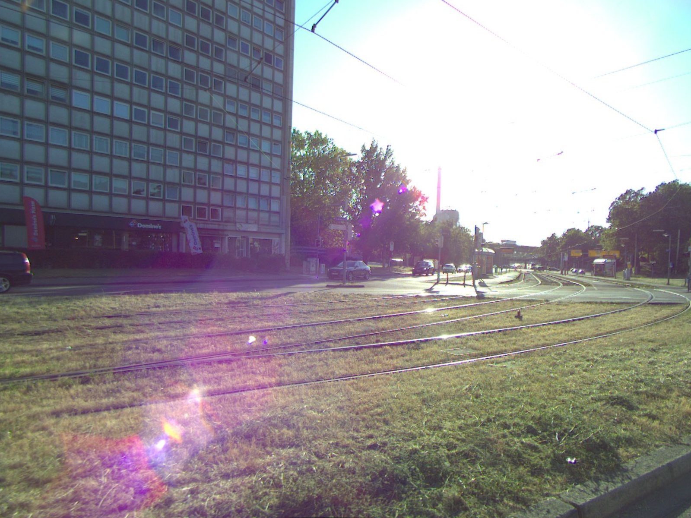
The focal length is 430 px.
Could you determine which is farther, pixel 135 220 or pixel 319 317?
pixel 135 220

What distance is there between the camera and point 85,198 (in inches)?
1250

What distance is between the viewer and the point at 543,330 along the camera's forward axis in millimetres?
9397

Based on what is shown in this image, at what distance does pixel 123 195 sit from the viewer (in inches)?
1331

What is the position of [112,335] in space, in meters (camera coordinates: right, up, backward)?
(-3.79, -1.20, -6.74)

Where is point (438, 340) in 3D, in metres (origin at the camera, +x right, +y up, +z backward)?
(1.68, -1.41, -7.78)

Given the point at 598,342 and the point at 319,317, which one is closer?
the point at 598,342

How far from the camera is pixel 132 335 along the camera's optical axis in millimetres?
6837

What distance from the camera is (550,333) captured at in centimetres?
891

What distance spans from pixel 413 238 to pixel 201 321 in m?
51.4

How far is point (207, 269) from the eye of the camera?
28.3 m

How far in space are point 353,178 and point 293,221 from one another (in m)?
9.82

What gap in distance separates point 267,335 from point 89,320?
3572 millimetres

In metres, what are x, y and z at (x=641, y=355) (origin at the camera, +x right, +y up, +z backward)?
(4.42, -1.39, -6.53)

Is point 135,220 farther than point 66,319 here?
Yes

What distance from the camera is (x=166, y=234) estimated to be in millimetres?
37230

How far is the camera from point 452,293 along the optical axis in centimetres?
1742

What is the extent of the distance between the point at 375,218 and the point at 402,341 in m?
50.6

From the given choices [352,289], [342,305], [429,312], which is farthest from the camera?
[352,289]

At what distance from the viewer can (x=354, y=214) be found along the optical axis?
176ft

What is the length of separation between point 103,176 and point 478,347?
34.1 meters

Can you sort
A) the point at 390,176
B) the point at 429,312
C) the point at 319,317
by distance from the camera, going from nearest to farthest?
the point at 319,317 < the point at 429,312 < the point at 390,176

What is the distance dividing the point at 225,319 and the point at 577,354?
6473mm
